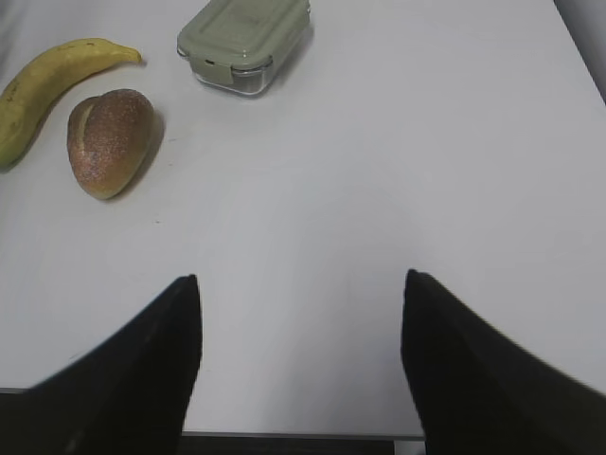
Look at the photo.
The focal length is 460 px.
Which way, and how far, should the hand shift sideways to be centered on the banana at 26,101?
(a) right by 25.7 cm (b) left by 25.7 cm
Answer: (b)
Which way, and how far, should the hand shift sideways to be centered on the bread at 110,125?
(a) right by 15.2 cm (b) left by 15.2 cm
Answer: (b)
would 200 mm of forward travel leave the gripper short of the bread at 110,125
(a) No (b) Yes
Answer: (b)
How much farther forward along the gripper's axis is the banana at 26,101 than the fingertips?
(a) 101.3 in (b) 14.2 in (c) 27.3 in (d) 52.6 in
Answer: (b)
